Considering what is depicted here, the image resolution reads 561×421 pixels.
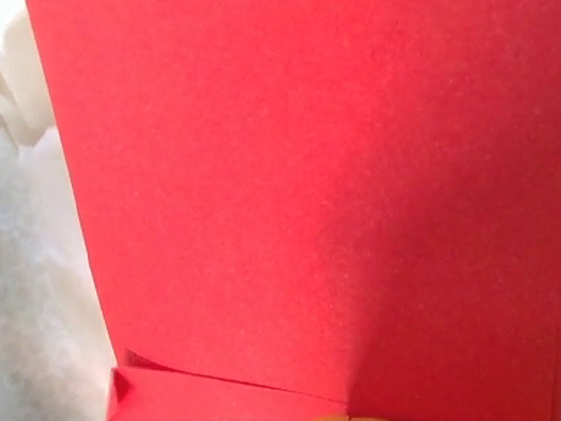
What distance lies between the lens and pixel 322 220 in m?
0.082

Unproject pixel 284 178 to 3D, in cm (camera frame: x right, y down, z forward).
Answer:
(0.1, -0.5, 8.4)

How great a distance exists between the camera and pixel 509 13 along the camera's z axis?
57 mm

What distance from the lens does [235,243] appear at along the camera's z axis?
0.096 metres

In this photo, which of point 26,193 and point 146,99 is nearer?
point 146,99

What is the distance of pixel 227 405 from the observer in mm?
110

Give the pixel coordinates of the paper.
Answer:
(324, 164)

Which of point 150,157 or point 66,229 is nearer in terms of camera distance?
point 150,157

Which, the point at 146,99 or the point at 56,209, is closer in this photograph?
the point at 146,99

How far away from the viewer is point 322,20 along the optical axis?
0.072 m

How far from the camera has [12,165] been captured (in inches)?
5.74

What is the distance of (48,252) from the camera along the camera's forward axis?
0.146 meters

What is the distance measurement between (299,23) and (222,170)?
2.8 cm

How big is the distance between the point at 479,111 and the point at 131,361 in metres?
0.099

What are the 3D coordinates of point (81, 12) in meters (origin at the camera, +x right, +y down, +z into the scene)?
(-0.035, -0.035, 0.107)

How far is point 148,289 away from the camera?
0.386ft

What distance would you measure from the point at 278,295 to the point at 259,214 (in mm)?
14

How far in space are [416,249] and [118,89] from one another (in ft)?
0.206
